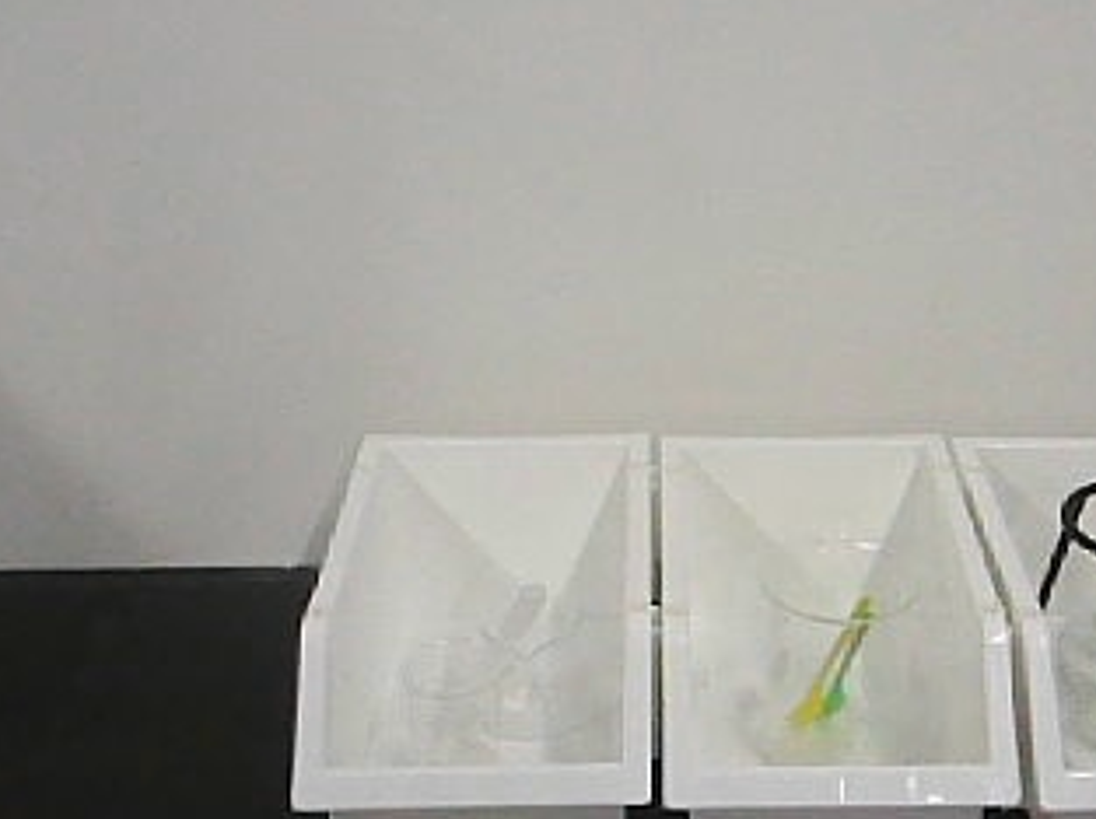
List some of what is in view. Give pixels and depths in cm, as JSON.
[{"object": "yellow green dropper", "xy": [824, 701], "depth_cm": 86.0}, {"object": "glass beaker in middle bin", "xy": [824, 621], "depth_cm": 94.1}, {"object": "glassware in left bin", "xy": [491, 698], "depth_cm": 88.0}, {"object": "black wire tripod stand", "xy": [1073, 540], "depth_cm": 92.7}]
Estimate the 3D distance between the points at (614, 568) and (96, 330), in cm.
31.8
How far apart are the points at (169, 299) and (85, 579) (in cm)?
18.7
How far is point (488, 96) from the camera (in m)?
0.908
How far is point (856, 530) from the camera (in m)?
0.936
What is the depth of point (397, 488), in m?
0.921
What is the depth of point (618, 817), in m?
0.760
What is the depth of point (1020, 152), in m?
0.925
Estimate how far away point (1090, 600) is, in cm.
94.8
